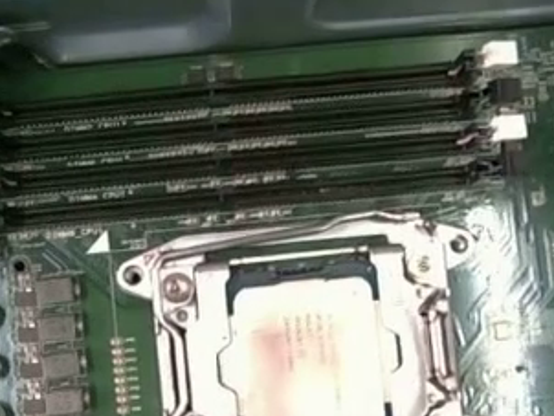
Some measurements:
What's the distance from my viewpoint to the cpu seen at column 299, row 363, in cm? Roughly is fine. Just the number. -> 20
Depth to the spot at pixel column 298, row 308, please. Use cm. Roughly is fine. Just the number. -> 20
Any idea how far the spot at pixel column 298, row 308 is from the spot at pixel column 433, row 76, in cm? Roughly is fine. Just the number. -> 8
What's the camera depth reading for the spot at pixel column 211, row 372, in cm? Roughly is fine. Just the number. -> 20
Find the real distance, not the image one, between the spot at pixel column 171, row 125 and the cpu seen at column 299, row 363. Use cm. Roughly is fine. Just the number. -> 8
